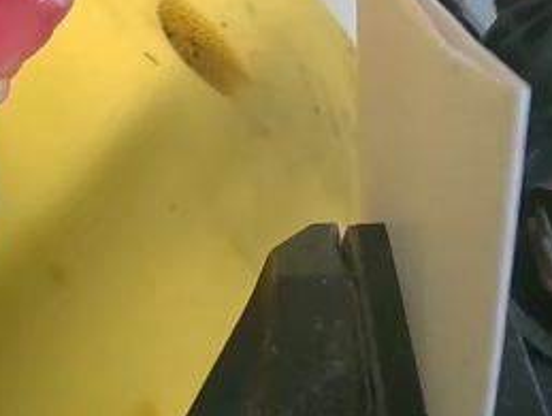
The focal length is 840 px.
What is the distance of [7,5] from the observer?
0.108 metres

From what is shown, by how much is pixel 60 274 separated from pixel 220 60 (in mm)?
132

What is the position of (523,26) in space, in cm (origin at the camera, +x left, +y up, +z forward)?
(-3.9, 2.9, 13.2)

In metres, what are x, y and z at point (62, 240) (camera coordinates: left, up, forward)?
(0.046, -0.007, 0.185)

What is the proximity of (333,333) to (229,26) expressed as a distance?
0.848ft

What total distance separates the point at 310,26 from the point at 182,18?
12.3 centimetres

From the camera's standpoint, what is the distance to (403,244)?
7.3 centimetres

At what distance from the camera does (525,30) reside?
131mm

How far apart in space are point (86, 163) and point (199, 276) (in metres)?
0.042

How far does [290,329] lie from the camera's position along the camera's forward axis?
2.68 inches

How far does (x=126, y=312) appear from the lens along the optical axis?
0.191 metres

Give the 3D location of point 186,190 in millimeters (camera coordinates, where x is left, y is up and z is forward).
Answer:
(25, 5, 235)

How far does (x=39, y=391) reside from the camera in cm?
16.0

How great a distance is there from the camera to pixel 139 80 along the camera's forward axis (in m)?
0.244

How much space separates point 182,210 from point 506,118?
180 millimetres

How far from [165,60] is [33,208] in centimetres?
9.3

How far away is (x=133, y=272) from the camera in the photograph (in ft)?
0.653

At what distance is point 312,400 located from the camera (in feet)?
0.205
